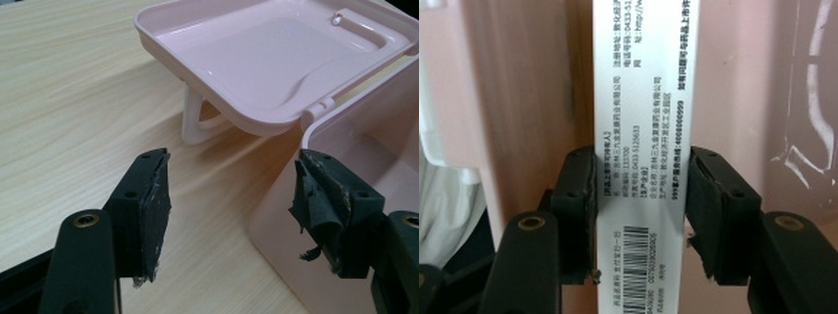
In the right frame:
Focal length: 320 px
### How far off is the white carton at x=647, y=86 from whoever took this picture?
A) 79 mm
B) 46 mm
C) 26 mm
A

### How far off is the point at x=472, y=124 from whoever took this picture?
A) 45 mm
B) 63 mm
B

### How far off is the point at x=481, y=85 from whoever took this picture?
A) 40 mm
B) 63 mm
B

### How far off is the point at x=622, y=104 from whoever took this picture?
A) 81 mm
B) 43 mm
A

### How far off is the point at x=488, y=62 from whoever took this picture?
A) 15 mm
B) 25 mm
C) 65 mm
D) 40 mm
C

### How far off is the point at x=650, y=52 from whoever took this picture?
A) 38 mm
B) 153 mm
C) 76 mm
C

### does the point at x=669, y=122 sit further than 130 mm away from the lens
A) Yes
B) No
B

